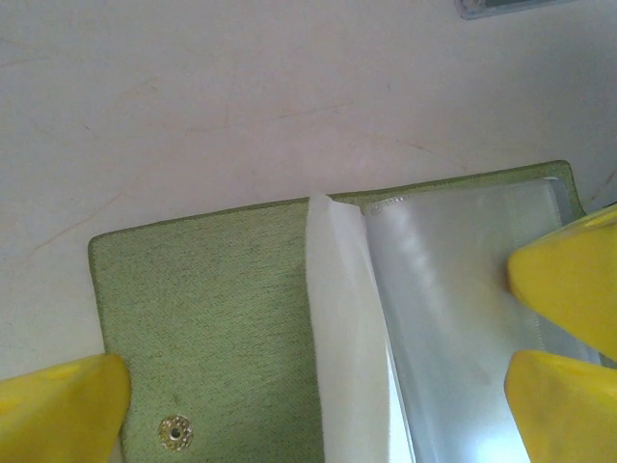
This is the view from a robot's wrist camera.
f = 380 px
I wonder if the olive-green card holder at (222, 318) is further away from the camera than the point at (498, 123). Answer yes or no.
Answer: No.
what depth is the point at (424, 205) at
Reply in plain English.
Answer: That's 12.1 centimetres.
Tell me the distance from the viewpoint to the point at (560, 278). Reply in plain English.
Answer: The point at (560, 278) sits about 9.8 centimetres away.
Of the point at (101, 195) and the point at (500, 325), is the latter farther from the camera? Answer yes or no.
Answer: Yes.
From the camera, how far is the point at (264, 378)? Reply in plain English.
Answer: The camera is 10.5 centimetres from the point at (264, 378).
The point at (413, 394) is how far from the camera? Reply in plain English.
Answer: About 11.3 centimetres.
What's the straight distance from the point at (264, 378) over to the olive-green card holder at (222, 318)? Reply in plain English.
Answer: Roughly 2.0 centimetres in a straight line.
